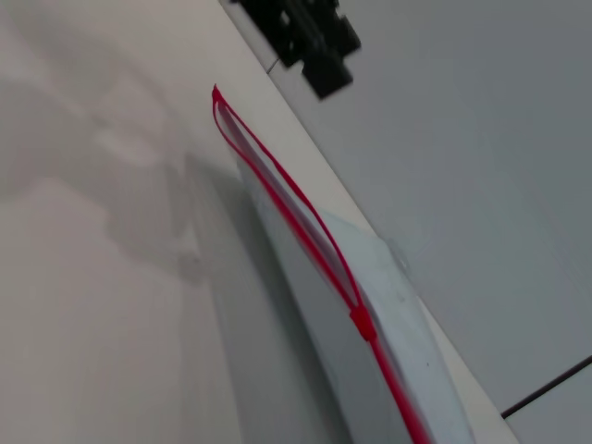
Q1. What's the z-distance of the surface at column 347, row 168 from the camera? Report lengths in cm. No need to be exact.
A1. Approx. 52 cm.

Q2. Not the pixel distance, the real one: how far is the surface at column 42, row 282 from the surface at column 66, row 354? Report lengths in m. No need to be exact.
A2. Approx. 0.04 m.

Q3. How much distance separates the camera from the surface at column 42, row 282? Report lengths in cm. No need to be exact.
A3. Approx. 24 cm.

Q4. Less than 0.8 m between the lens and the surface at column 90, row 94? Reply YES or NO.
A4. YES.

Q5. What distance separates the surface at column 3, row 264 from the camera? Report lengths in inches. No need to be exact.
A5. Approx. 9 in.

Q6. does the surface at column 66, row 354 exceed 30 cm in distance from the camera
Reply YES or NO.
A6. NO.

